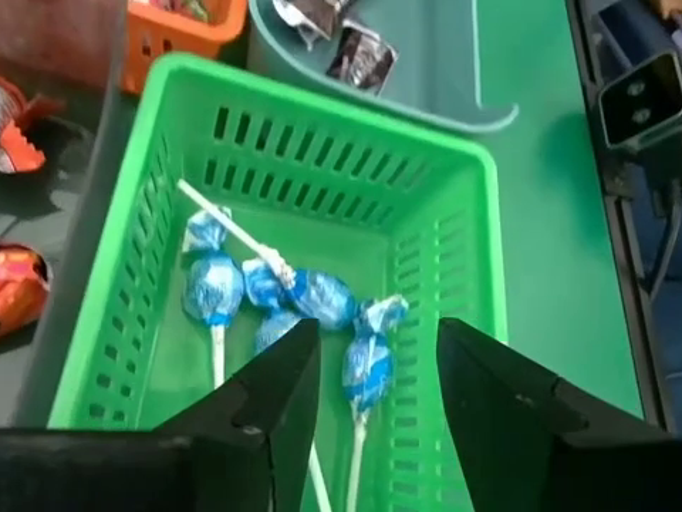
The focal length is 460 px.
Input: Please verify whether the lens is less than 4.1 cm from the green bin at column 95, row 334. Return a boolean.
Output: False
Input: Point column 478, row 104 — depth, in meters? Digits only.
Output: 0.192
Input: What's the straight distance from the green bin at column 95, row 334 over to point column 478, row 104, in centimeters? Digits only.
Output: 16.6
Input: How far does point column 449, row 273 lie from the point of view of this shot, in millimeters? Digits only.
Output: 160
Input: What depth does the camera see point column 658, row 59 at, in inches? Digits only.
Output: 9.9
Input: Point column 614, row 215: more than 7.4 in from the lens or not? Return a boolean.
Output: True
